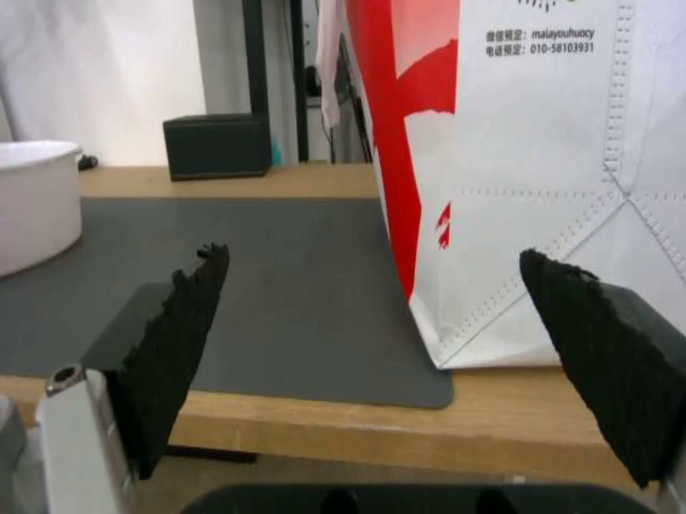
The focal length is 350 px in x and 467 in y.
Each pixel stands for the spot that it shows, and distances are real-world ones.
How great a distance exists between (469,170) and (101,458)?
0.756 feet

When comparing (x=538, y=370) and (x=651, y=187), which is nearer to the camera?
(x=651, y=187)

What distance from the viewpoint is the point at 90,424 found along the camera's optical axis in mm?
69

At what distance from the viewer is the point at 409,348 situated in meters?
0.318

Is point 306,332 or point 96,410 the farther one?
point 306,332

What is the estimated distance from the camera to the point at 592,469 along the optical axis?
9.51 inches

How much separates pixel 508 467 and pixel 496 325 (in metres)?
0.077

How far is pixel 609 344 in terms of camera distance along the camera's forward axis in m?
0.087

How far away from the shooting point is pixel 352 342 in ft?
1.076

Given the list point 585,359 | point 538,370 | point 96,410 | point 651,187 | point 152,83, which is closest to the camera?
point 96,410

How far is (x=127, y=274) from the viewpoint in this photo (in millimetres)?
434

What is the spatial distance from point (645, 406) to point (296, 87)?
155.1 centimetres

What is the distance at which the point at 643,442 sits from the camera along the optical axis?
7.8cm

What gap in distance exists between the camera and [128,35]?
854 mm

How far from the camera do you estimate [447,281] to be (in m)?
0.260

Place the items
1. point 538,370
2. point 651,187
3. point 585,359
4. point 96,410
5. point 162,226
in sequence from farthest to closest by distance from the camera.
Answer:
point 162,226 → point 538,370 → point 651,187 → point 585,359 → point 96,410

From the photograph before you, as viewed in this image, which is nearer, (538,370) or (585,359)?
(585,359)

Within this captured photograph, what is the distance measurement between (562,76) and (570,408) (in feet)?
0.600

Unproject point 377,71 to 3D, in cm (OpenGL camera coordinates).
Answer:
(2.5, 10.1, -25.0)

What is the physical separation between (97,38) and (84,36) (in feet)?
0.113

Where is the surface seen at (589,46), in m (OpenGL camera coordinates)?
(0.153, 0.099, -0.213)

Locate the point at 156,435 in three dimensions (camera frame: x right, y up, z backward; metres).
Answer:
(-0.049, -0.035, -0.090)

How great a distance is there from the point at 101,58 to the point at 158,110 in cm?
16.7
